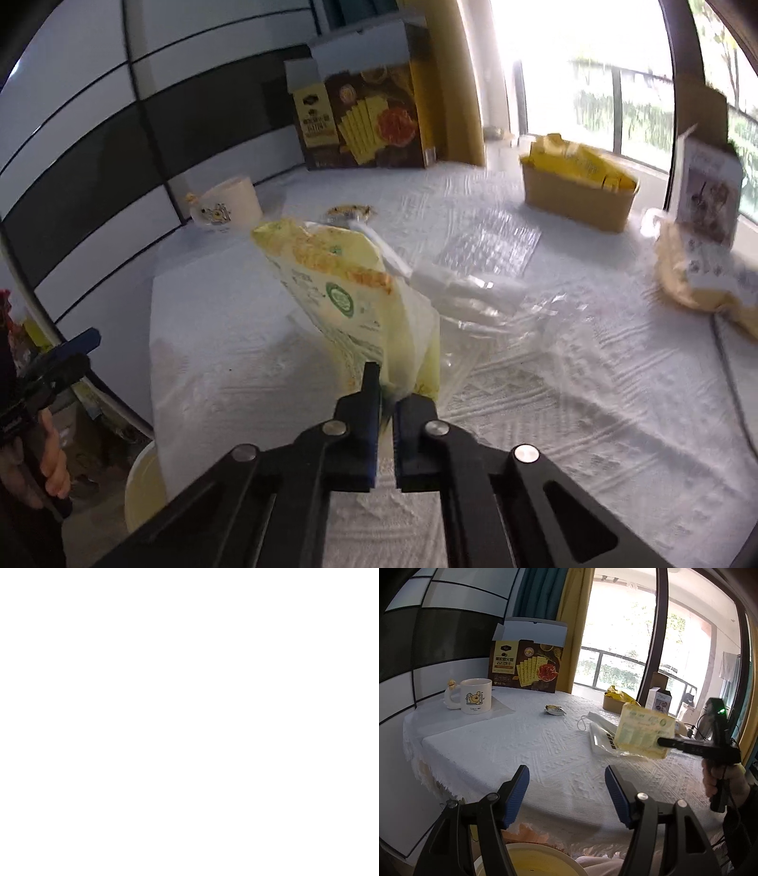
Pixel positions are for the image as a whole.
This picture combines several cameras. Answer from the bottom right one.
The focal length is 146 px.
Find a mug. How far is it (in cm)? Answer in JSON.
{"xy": [476, 696], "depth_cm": 31.8}
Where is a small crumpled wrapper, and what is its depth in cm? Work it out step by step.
Location: (554, 710)
Edge pixels: (544, 708), (565, 712)
Span in pixels = √((565 - 544)² + (712 - 708)²) = 21 px
Physical span ≈ 6.3 cm
Distance from the camera = focal length · physical span / span in pixels = 146 · 6.3 / 21 = 43.8 cm
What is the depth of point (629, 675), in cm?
203.4
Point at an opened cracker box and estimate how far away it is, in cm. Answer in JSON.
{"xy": [530, 665], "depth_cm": 57.6}
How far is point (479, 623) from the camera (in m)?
0.474
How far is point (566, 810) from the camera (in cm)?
17.0
